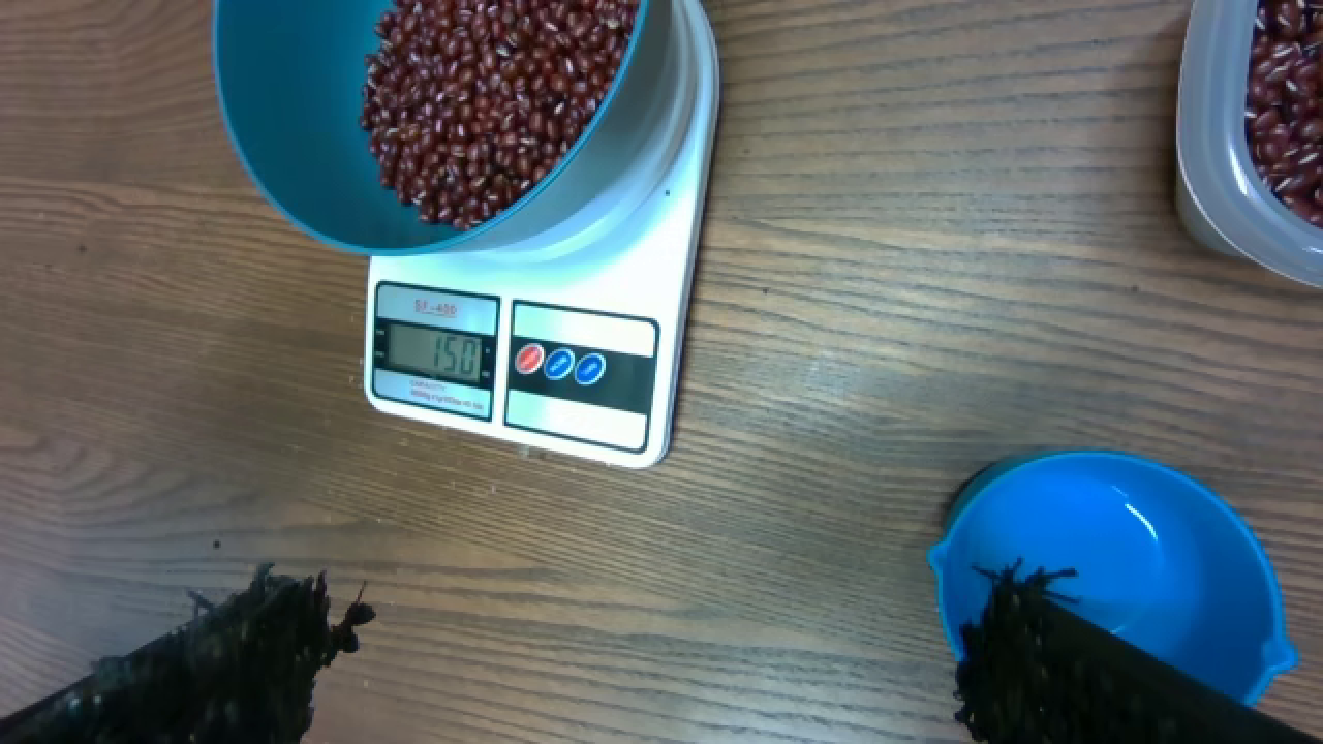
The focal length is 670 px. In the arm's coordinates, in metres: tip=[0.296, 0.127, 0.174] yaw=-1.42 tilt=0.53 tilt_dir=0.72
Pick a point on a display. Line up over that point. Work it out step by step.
Display: pixel (437, 356)
Going straight down, the gripper lands at: (796, 463)
Offset right in the image ≈ -0.162 m
Offset up in the image ≈ 0.043 m
Image right, in the arm's axes = (cos(yaw), sin(yaw)) = (cos(-1.42), sin(-1.42)) = (0.150, -0.989)
Image up, in the arm's axes = (-sin(yaw), cos(yaw)) = (0.989, 0.150)
Move = offset right × image right + offset up × image up = -0.162 × (0.150, -0.989) + 0.043 × (0.989, 0.150) = (0.018, 0.167) m
Target = tip + move = (0.296, 0.127) + (0.018, 0.167) = (0.314, 0.294) m
Length of the move = √(0.018² + 0.167²) = 0.168 m
Lined up to begin with (within 0.02 m)? 0.168 ≥ 0.02, so no
